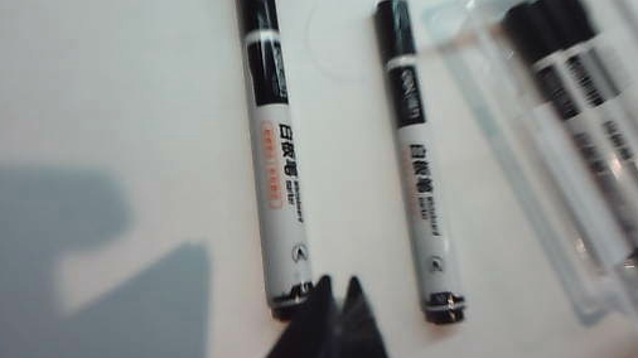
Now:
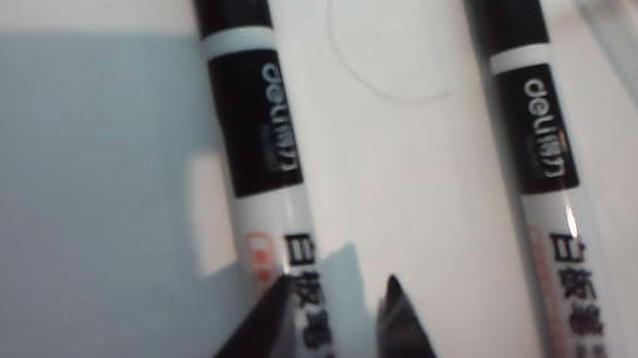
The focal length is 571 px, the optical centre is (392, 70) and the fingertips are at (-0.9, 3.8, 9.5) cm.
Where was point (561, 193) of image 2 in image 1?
[416, 125]
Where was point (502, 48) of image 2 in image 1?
[392, 57]
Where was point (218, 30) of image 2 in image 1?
[253, 30]
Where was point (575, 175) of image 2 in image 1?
[424, 117]
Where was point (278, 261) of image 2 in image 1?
[275, 135]
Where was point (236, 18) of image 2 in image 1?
[262, 25]
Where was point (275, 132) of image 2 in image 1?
[278, 78]
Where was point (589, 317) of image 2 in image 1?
[425, 183]
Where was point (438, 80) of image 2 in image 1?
[359, 72]
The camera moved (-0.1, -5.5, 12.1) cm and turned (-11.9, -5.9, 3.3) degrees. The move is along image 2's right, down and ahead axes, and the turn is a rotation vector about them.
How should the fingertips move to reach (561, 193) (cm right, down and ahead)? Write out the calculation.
Match in image 1: (416, 125)
Lens distortion: small
With the camera's turn undone = (416, 125) rotated by (11.9, 5.9, -3.3) degrees = (475, 3)
Disparity in y = 3 - 193 = -190 px
Pixels from centre = 3 - 70 = -67 px
Depth = (focal length · move down - pixels from centre · move ahead) / disparity = (571 · (-5.5) - (-67) · 12.1) / (-190) = (-3140.5 - (-810.7)) / (-190) = -2329.8 / (-190) = 12.3 cm
Right of the camera = (x - centre x) · depth / focal length = (561 - 392) · 12.3 / 571 = 3.6 cm
Down from the camera = (y - centre y) · depth / focal length = (193 - 70) · 12.3 / 571 = 2.6 cm
Offset = (right, down, depth) - fingertips = (3.6, 2.6, 12.3) - (-0.9, 3.8, 9.5) = (4.5, -1.2, 2.8) cm
If I closed now, would that point be between the fingertips? no
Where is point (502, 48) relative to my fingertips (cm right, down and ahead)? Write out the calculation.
Match in image 1: (392, 57)
Lens distortion: small
With the camera's turn undone = (392, 57) rotated by (11.9, 5.9, -3.3) degrees = (448, -66)
Disparity in y = -66 - 48 = -114 px
Pixels from centre = -66 - 70 = -136 px
Depth = (focal length · move down - pixels from centre · move ahead) / disparity = (571 · (-5.5) - (-136) · 12.1) / (-114) = (-3140.5 - (-1645.6)) / (-114) = -1494.9 / (-114) = 13.1 cm
Right of the camera = (x - centre x) · depth / focal length = (502 - 392) · 13.1 / 571 = 2.5 cm
Down from the camera = (y - centre y) · depth / focal length = (48 - 70) · 13.1 / 571 = -0.5 cm
Offset = (right, down, depth) - fingertips = (2.5, -0.5, 13.1) - (-0.9, 3.8, 9.5) = (3.4, -4.3, 3.6) cm
If I closed now, would that point be between the fingertips? no
